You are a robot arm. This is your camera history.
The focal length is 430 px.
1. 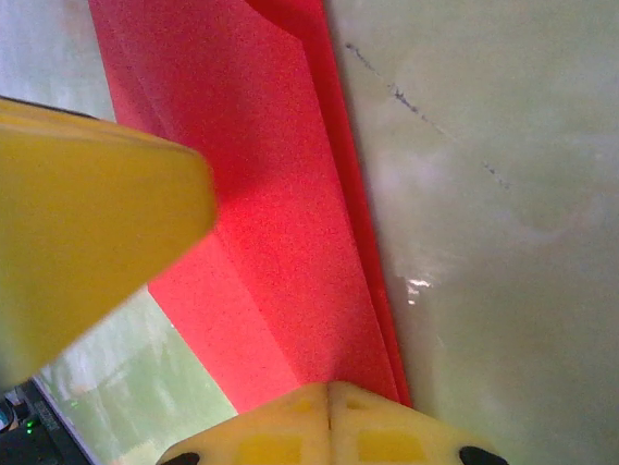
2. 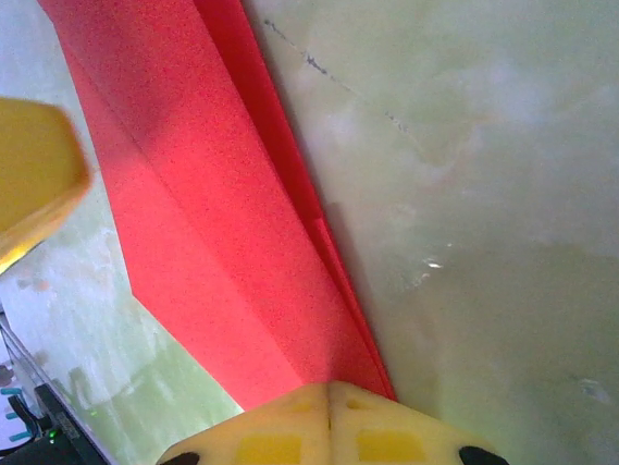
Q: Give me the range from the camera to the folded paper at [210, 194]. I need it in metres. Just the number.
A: 0.104
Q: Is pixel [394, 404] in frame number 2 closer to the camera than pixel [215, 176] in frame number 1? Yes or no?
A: Yes.
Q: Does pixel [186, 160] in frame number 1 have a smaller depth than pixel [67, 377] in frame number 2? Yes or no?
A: Yes.
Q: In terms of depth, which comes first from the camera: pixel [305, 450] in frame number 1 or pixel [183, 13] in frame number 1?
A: pixel [305, 450] in frame number 1
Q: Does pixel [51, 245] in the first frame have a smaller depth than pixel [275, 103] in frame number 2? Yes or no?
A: Yes.
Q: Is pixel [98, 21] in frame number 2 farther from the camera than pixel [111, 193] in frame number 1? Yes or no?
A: Yes.
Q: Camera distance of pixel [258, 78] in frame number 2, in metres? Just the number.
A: 0.082
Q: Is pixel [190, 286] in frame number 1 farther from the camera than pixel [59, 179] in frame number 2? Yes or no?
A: Yes.
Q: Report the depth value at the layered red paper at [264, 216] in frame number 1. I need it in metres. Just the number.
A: 0.093
